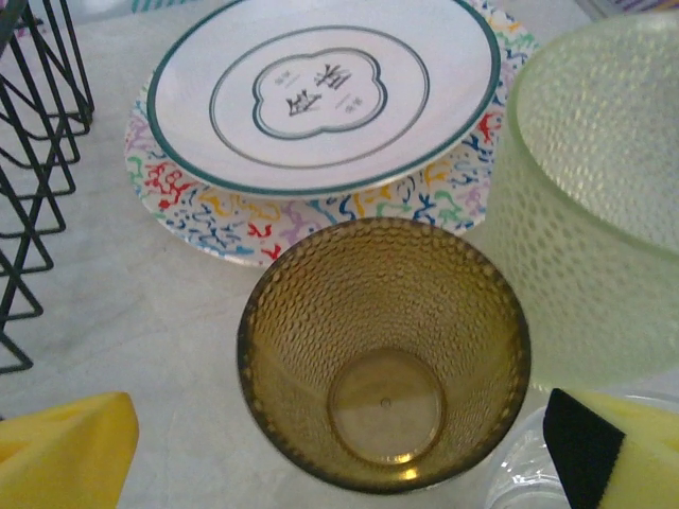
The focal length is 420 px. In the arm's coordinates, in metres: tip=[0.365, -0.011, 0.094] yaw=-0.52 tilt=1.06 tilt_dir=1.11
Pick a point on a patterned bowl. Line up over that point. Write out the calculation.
Patterned bowl: pixel (371, 405)
Where the gripper would land: (362, 460)
Offset right in the image ≈ 0.005 m
Offset up in the image ≈ 0.019 m
Image right, in the arm's axes = (cos(yaw), sin(yaw)) = (cos(-0.52), sin(-0.52)) = (0.868, -0.497)
Image up, in the arm's axes = (-sin(yaw), cos(yaw)) = (0.497, 0.868)
Move = offset right * image right + offset up * image up = 0.005 * (0.868, -0.497) + 0.019 * (0.497, 0.868) = (0.014, 0.014) m
Goal = tip + move = (0.365, -0.011) + (0.014, 0.014) = (0.379, 0.003) m
Length of the move = sqrt(0.014^2 + 0.014^2) = 0.01980 m
Lined up already (within 0.02 m)? 0.01980 < 0.02, so yes
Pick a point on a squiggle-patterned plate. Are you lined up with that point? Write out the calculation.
Squiggle-patterned plate: pixel (244, 230)
Where the gripper would land: (362, 460)
Offset right in the image ≈ -0.053 m
Offset up in the image ≈ 0.105 m
Image right, in the arm's axes = (cos(yaw), sin(yaw)) = (cos(-0.52), sin(-0.52)) = (0.868, -0.497)
Image up, in the arm's axes = (-sin(yaw), cos(yaw)) = (0.497, 0.868)
Move = offset right * image right + offset up * image up = -0.053 * (0.868, -0.497) + 0.105 * (0.497, 0.868) = (0.006, 0.117) m
Goal = tip + move = (0.365, -0.011) + (0.006, 0.117) = (0.371, 0.106) m
Length of the move = sqrt(0.006^2 + 0.117^2) = 0.117 m
Lined up (within 0.02 m)? 0.117 >= 0.02, so no
